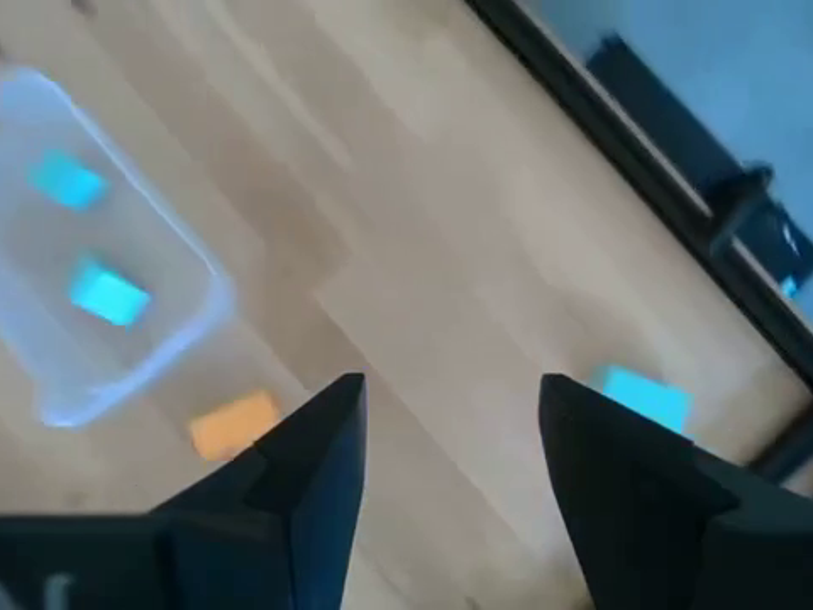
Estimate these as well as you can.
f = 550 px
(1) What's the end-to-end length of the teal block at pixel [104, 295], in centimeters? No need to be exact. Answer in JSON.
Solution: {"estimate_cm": 5}
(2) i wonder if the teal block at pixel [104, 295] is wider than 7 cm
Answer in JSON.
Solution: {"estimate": false}
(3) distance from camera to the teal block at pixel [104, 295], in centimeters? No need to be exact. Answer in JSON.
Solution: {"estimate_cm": 39}
